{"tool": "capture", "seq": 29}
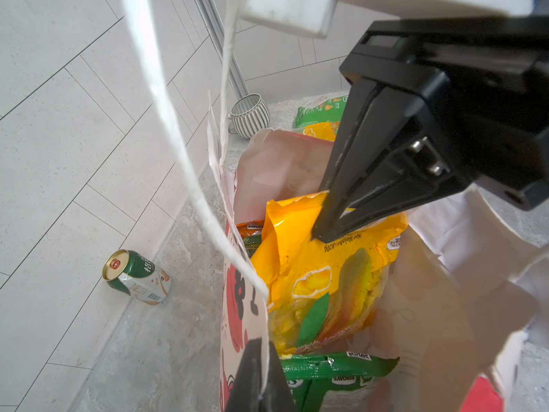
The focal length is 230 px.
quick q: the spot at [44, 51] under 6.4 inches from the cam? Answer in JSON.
{"estimate": false}

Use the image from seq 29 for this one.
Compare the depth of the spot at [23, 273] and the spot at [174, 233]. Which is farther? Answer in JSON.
{"estimate": "spot at [174, 233]"}

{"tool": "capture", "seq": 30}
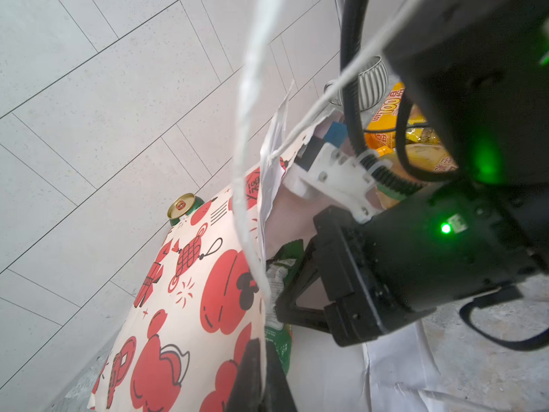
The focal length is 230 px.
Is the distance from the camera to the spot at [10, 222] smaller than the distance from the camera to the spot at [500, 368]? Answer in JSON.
{"estimate": false}

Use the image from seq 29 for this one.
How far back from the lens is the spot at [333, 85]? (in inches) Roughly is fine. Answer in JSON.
{"estimate_in": 28}

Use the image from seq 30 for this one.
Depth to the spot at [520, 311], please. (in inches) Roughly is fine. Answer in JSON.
{"estimate_in": 8}

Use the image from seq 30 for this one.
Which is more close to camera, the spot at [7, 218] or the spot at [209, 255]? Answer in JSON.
{"estimate": "spot at [209, 255]"}

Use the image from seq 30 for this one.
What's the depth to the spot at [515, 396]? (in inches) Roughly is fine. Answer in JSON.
{"estimate_in": 7}

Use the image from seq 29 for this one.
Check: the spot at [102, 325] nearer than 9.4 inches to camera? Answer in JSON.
{"estimate": false}

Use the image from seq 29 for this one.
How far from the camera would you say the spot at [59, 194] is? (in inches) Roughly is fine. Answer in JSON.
{"estimate_in": 14}

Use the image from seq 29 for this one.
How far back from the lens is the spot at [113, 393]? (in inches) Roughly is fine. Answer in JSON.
{"estimate_in": 14}

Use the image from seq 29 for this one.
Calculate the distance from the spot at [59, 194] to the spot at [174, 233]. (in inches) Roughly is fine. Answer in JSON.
{"estimate_in": 9}

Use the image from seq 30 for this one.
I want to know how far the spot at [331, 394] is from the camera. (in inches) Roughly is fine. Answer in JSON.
{"estimate_in": 9}

